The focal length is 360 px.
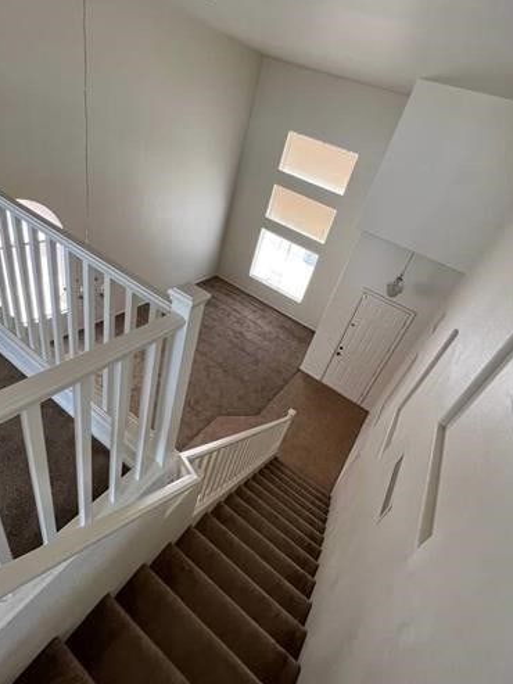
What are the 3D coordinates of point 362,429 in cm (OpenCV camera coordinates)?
(160, 129, 540)

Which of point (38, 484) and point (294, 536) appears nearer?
point (38, 484)

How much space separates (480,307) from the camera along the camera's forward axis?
2.21 meters

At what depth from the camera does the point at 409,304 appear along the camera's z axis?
5039 millimetres

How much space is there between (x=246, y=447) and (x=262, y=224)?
17.5 feet

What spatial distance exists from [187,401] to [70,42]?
4.49 metres

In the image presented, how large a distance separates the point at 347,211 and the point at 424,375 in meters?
4.40

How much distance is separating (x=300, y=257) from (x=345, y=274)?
80.9 inches

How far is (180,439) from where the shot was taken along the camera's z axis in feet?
15.5

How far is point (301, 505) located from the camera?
3917mm

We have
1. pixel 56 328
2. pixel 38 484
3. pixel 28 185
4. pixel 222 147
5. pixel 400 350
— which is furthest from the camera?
pixel 222 147

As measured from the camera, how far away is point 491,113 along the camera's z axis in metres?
3.52

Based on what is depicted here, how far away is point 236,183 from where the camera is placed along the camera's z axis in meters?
7.22

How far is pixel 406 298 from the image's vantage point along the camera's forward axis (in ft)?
16.5

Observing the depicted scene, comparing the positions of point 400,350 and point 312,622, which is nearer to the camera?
point 312,622

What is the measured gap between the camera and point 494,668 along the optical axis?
64 cm

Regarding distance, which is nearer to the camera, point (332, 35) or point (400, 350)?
point (332, 35)

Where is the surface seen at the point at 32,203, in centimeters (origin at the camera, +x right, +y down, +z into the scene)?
(-268, -168, 422)

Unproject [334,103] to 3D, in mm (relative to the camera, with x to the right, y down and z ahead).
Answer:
(1288, -3925, 5596)

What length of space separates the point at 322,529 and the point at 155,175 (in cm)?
531

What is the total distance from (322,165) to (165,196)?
2.85 meters

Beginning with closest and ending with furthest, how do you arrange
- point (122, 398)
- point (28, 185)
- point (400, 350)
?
1. point (122, 398)
2. point (28, 185)
3. point (400, 350)

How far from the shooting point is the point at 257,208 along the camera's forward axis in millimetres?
7181
